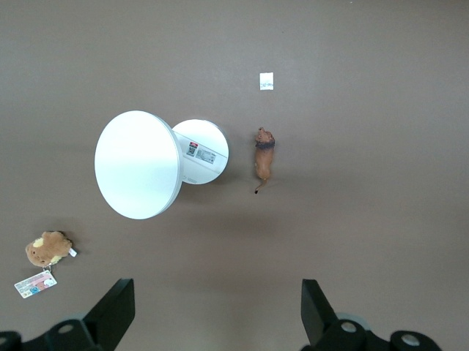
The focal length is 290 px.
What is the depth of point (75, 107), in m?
0.53
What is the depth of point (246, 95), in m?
0.52
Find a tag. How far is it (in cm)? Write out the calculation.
Pixel: (42, 281)
Edge pixels: (18, 291), (52, 276)
Span in the image = sqrt((52 - 18)^2 + (291 - 276)^2) = 37 px
Actual span ≈ 8.0 cm
Depth = focal length * actual span / span in the image = 290 * 8.0 / 37 = 62.7 cm
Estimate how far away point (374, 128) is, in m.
0.53
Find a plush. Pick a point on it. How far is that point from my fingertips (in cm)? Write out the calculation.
Where the fingertips would meet: at (218, 285), depth ≈ 16.4 cm
Plush: at (47, 248), depth ≈ 55.5 cm
Forward = object depth - fingertip depth = 55.5 - 16.4 = 39.1 cm
Right of the fingertips ≈ -36.2 cm
Down from the fingertips ≈ 7.7 cm
Straight-line distance = sqrt(forward^2 + right^2 + down^2) = sqrt(39.1^2 + (-36.2)^2 + 7.7^2) = 53.8 cm
